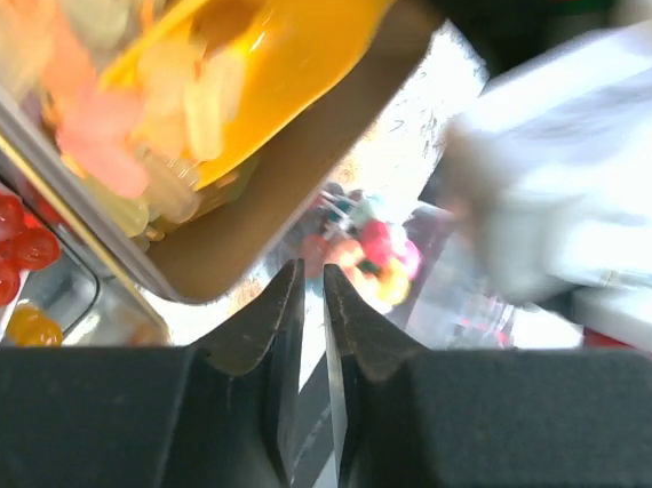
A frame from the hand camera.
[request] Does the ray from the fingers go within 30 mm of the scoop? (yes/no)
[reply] No
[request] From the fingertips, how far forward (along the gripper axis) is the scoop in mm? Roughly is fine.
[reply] 92
